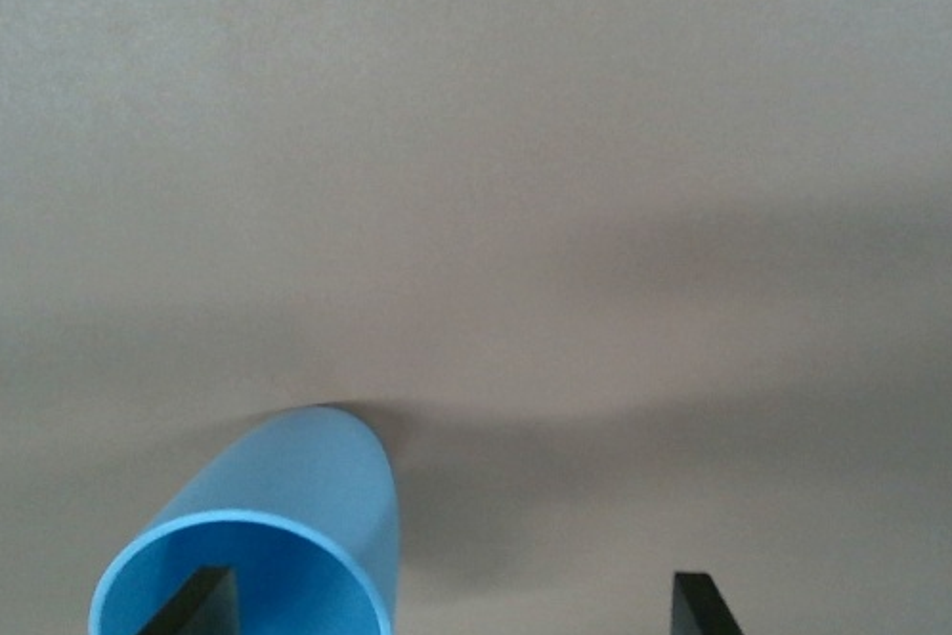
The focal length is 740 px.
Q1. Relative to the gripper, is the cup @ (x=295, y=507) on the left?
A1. Yep

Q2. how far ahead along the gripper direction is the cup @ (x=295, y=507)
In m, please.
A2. 0.036 metres

